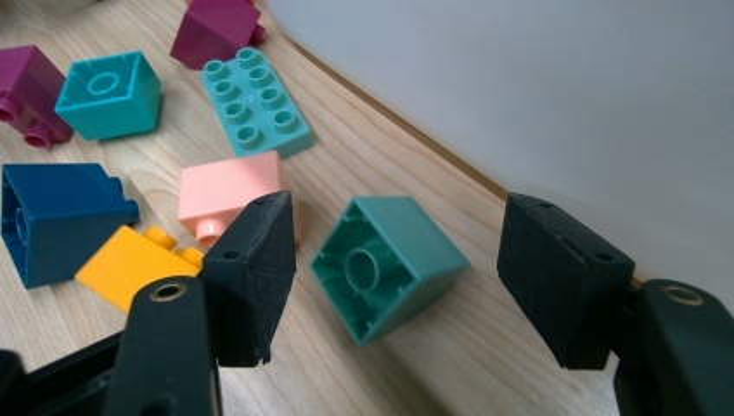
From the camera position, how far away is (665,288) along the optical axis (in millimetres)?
65

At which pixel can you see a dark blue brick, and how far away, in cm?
(56, 217), 12.0 cm

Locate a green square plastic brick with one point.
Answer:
(385,264)

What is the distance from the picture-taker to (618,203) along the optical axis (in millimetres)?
96

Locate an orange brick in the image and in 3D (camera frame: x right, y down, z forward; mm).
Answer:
(134, 264), at (-64, 16, 104)

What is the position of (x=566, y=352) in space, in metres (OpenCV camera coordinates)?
(0.039, 0.028, 0.072)

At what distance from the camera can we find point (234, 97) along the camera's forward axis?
0.549 ft

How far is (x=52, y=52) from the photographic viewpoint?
0.703 ft

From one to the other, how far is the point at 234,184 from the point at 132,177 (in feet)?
0.25

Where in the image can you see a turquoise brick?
(108, 92)

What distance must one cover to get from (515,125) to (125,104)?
0.15m

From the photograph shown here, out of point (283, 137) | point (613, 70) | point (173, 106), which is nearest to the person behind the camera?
point (613, 70)

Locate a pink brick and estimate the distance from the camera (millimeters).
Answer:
(231, 196), 113 millimeters

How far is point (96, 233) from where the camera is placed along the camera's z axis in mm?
133

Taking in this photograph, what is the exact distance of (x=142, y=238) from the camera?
0.11 meters

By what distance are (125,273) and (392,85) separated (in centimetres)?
10.6

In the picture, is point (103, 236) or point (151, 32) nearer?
point (103, 236)

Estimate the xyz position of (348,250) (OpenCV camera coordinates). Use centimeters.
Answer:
(-0.6, 1.4, 12.3)

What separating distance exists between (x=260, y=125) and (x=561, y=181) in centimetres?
11.6

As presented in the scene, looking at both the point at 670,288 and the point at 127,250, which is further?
the point at 127,250

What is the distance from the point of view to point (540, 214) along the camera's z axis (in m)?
0.09

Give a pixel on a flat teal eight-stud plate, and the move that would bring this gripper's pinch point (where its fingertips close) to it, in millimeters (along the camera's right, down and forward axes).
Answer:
(255,101), offset (-58, -53, 54)

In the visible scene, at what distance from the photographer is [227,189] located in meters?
0.12
